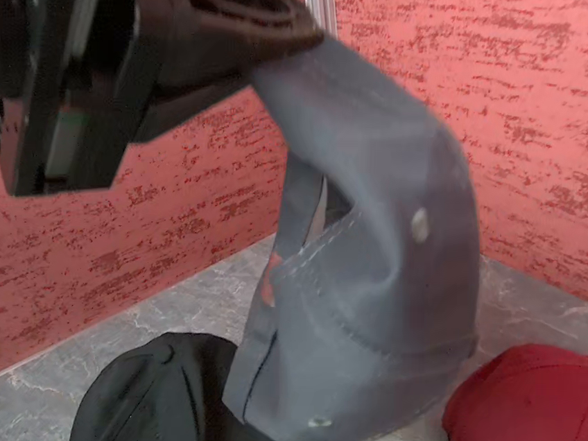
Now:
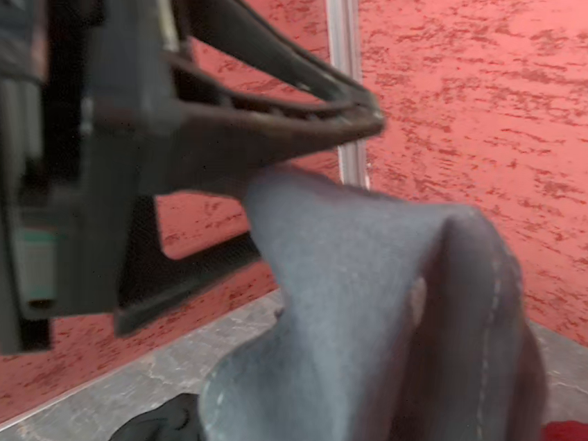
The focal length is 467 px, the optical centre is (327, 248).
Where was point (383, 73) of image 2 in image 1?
[358, 23]
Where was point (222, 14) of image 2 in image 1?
moved
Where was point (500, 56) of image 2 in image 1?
[471, 2]
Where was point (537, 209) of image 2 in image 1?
[506, 154]
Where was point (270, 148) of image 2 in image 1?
moved
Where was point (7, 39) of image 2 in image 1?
moved
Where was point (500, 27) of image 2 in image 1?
out of view
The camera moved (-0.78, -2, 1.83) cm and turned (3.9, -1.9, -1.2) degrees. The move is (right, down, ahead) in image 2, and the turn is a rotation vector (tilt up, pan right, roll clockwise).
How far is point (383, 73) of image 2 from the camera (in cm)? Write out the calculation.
Match in image 1: (358, 23)
Lens distortion: small, but non-square pixels can throw off triangulation
Depth by eye: about 70.8 cm
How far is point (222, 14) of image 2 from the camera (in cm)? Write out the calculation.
Match in image 1: it moved, so can't triangulate
Depth by eye: about 12.5 cm
